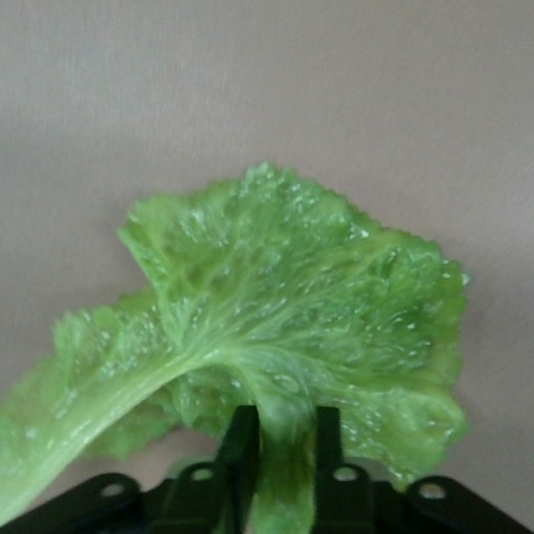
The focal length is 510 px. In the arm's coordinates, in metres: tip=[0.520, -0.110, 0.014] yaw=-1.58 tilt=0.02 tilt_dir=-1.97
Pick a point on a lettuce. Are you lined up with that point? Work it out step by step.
Lettuce: pixel (285, 305)
Going straight down, the gripper lands at: (285, 456)
Error right in the image ≈ 0.002 m
Error up in the image ≈ 0.051 m
Image right, in the arm's axes = (cos(yaw), sin(yaw)) = (cos(-1.58), sin(-1.58)) = (-0.009, -1.000)
Image up, in the arm's axes = (-sin(yaw), cos(yaw)) = (1.000, -0.009)
Move = error right × image right + error up × image up = 0.002 × (-0.009, -1.000) + 0.051 × (1.000, -0.009) = (0.051, -0.002) m
Goal = tip + move = (0.520, -0.110) + (0.051, -0.002) = (0.571, -0.112) m
Length of the move = √(0.051² + (-0.002)²) = 0.051 m
Lined up (within 0.02 m)? 0.051 ≥ 0.02, so no
